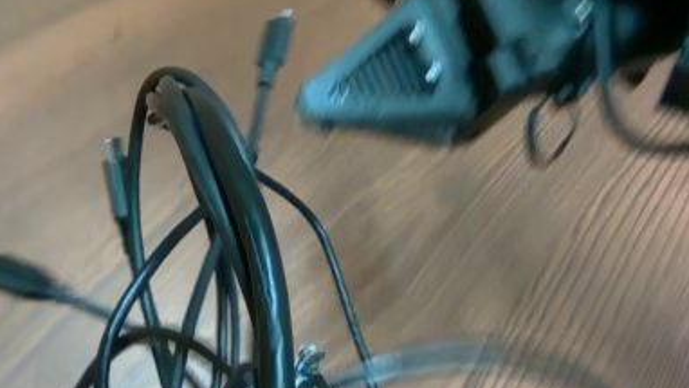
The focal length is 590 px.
- How far is the spot at pixel (192, 33) from me, looking through this camera? Reply in plain English.
- 24.6 inches.
- How far is the spot at pixel (563, 123) from me, looking through this camera? Reply in plain English.
- 25.6 inches.
- How far is the spot at pixel (45, 136) from me, looking through this camera? Reply in plain English.
- 20.2 inches.
